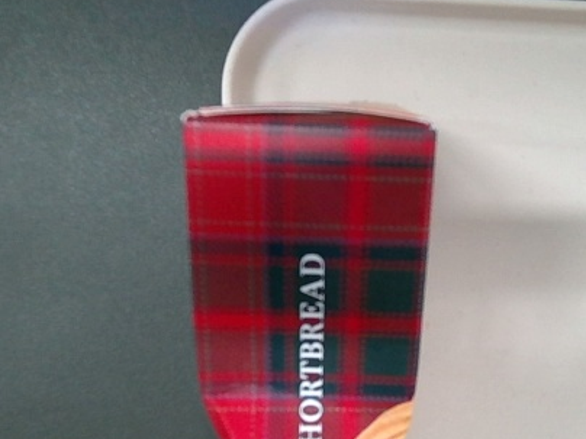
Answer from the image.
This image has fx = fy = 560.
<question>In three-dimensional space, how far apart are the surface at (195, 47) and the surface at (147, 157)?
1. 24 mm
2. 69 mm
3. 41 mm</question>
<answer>3</answer>
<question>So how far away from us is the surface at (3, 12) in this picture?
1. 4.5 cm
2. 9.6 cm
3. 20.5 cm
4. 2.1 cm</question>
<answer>3</answer>
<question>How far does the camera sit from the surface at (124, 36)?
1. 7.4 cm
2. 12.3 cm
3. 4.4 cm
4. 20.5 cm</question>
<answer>4</answer>
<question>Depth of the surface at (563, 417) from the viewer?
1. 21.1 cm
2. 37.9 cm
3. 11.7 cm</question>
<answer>1</answer>
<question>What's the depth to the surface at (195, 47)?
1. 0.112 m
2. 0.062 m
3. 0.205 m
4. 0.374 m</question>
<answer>3</answer>
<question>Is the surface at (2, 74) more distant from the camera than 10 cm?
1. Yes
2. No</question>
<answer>1</answer>
